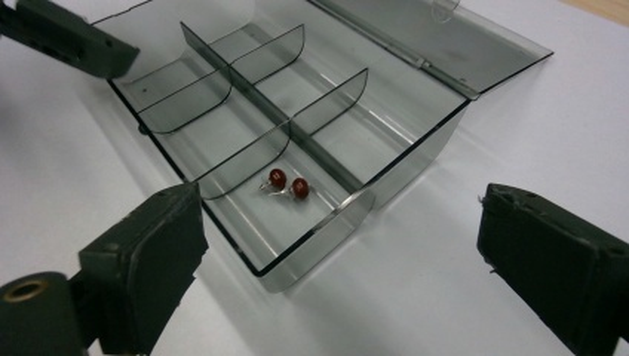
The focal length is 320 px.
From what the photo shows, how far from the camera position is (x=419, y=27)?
248 mm

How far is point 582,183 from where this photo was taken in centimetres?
17.4

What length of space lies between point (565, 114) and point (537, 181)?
0.059 meters

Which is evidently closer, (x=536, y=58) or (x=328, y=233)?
(x=328, y=233)

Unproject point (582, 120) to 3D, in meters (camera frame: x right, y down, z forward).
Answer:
(0.166, -0.035, 0.197)

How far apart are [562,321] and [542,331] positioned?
0.316ft

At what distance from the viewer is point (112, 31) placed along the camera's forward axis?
0.192 meters

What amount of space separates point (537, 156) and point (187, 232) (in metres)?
0.194

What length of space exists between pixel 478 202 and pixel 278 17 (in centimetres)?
18.7

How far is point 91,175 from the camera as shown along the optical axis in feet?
0.609

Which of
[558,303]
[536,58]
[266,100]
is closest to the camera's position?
[558,303]

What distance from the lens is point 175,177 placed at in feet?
0.602

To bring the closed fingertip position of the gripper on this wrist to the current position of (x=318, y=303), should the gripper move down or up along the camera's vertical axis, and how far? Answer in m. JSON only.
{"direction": "down", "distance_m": 0.049}

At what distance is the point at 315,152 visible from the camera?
0.171 m

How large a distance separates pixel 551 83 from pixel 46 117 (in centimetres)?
33.4

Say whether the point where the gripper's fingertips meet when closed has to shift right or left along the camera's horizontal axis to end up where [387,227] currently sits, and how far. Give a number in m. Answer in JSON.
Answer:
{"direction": "right", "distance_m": 0.029}

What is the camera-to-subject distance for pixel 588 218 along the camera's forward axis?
164 mm

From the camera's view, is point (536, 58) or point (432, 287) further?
point (536, 58)

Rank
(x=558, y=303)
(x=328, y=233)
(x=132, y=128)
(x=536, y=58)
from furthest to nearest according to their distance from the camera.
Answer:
(x=536, y=58)
(x=132, y=128)
(x=328, y=233)
(x=558, y=303)

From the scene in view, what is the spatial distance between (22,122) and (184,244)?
0.697 ft

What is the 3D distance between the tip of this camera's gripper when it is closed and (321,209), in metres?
0.059

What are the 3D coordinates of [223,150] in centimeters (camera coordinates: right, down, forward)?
(-5.3, -1.6, 19.1)

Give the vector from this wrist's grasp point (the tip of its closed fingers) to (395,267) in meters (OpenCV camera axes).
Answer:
(0.030, 0.035, 0.042)

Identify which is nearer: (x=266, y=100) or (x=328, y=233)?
(x=328, y=233)

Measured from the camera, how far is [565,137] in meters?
0.190

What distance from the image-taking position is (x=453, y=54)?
231mm

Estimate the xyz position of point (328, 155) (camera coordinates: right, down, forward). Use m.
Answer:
(0.008, -0.012, 0.171)
